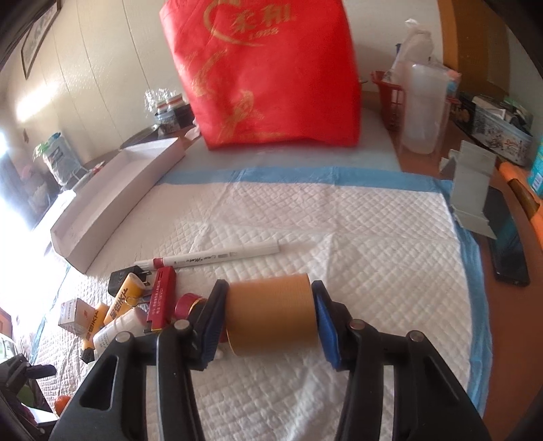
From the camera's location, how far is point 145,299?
0.156 m

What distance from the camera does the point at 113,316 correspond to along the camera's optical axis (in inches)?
5.74

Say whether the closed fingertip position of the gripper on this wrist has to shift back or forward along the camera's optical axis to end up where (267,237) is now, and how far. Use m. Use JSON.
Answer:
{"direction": "forward", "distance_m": 0.071}

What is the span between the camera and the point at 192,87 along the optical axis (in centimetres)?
25.2

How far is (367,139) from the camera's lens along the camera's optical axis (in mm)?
294

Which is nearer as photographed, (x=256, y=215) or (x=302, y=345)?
(x=302, y=345)

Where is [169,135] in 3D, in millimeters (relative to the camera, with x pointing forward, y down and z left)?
(508, -269, 287)

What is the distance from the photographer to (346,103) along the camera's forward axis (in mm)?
218

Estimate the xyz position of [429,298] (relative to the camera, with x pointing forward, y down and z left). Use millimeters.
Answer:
(125, 55, -129)

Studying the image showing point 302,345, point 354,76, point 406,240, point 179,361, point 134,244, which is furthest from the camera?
point 134,244

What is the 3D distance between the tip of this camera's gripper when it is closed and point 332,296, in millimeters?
52

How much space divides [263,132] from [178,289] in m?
0.236

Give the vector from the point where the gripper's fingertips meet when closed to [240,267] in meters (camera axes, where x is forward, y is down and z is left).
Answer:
(0.055, -0.002, 0.027)

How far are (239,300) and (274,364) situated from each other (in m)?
0.063

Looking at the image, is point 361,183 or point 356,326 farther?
point 361,183

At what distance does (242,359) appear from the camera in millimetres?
130

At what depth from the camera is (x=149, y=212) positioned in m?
0.272

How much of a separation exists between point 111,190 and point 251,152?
1.101 ft

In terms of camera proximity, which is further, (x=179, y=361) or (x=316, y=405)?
(x=316, y=405)

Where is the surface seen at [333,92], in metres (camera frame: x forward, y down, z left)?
(0.211, -0.170, -0.079)

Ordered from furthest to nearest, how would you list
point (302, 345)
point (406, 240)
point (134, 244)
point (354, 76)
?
1. point (134, 244)
2. point (354, 76)
3. point (406, 240)
4. point (302, 345)

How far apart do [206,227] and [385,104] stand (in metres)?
0.366

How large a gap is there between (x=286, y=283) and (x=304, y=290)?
0.038 feet

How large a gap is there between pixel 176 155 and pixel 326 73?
294 mm

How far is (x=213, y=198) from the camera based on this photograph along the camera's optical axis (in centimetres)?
26.0

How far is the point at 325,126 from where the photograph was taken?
9.83 inches

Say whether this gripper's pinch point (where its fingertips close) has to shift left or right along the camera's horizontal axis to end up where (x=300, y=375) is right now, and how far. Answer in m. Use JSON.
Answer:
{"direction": "right", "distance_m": 0.019}
